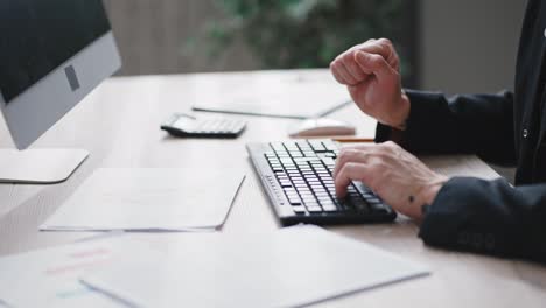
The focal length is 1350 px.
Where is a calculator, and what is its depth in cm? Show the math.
Position in the image: (203, 126)
Endpoints: (161, 125), (245, 127)
Span in the image = √((245 − 161)² + (127 − 125)²) = 84 px
Physical span ≈ 13.3 cm
Distance = focal length × physical span / span in the image = 1350 × 13.3 / 84 = 213.8 cm
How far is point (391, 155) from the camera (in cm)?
168.8
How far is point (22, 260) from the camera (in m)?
1.56
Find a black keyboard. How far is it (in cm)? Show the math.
Position in the image: (313, 184)
Endpoints: (247, 148), (391, 221)
Span in the image = √((391 − 247)² + (221 − 148)²) = 161 px
Physical span ≈ 20.7 cm
Distance = focal length × physical span / span in the image = 1350 × 20.7 / 161 = 173.6 cm
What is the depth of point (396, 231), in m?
1.62
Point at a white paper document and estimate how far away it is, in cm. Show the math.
Position in the image: (148, 200)
Endpoints: (41, 228), (239, 188)
Span in the image = √((239 − 41)² + (228 − 188)²) = 202 px
Physical span ≈ 26.1 cm
Distance = focal length × physical span / span in the image = 1350 × 26.1 / 202 = 174.4 cm
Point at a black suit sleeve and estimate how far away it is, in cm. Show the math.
Position in the image: (460, 126)
Endpoints: (378, 125), (512, 128)
Span in the image = √((512 − 378)² + (128 − 125)²) = 134 px
Physical span ≈ 20.1 cm
Distance = focal length × physical span / span in the image = 1350 × 20.1 / 134 = 202.5 cm
